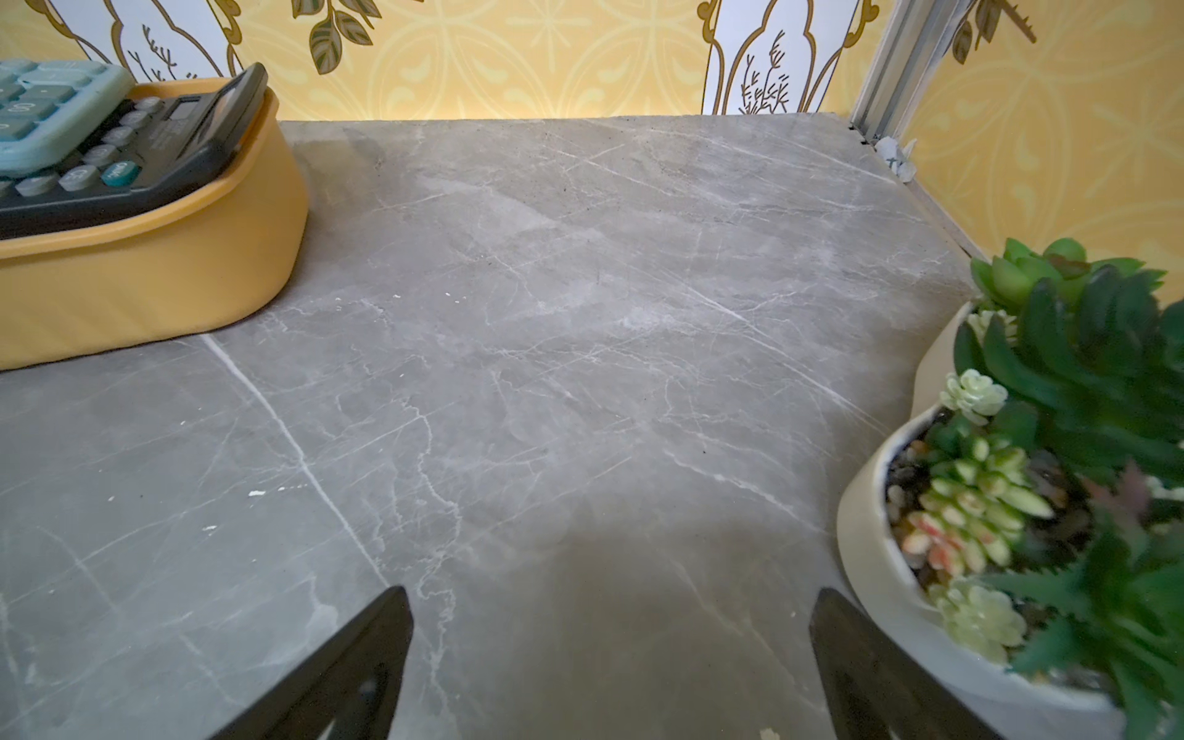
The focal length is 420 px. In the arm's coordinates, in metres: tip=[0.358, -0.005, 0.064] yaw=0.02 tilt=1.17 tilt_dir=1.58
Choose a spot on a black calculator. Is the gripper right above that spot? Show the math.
Black calculator: at (162, 145)
Spot straight below the gripper: (603, 655)
Offset right in the picture ≈ -0.214 m
Offset up in the picture ≈ 0.183 m
Picture right, in the arm's axes = (cos(yaw), sin(yaw)) = (cos(0.02), sin(0.02)) = (1.000, 0.020)
Picture up, in the arm's axes = (-sin(yaw), cos(yaw)) = (-0.020, 1.000)
Move = offset right · picture right + offset up · picture up = -0.214 · (1.000, 0.020) + 0.183 · (-0.020, 1.000) = (-0.218, 0.179) m
Goal = tip + move = (0.358, -0.005) + (-0.218, 0.179) = (0.140, 0.174) m
Length of the move = √((-0.218)² + 0.179²) = 0.282 m
Lined up (within 0.02 m)? 0.282 ≥ 0.02, so no
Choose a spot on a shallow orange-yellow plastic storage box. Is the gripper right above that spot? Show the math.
Shallow orange-yellow plastic storage box: at (166, 273)
Spot straight below the gripper: (603, 655)
Offset right in the picture ≈ -0.201 m
Offset up in the picture ≈ 0.131 m
Picture right, in the arm's axes = (cos(yaw), sin(yaw)) = (cos(0.02), sin(0.02)) = (1.000, 0.020)
Picture up, in the arm's axes = (-sin(yaw), cos(yaw)) = (-0.020, 1.000)
Move = offset right · picture right + offset up · picture up = -0.201 · (1.000, 0.020) + 0.131 · (-0.020, 1.000) = (-0.204, 0.127) m
Goal = tip + move = (0.358, -0.005) + (-0.204, 0.127) = (0.154, 0.122) m
Length of the move = √((-0.204)² + 0.127²) = 0.240 m
Lined up (within 0.02 m)? 0.240 ≥ 0.02, so no
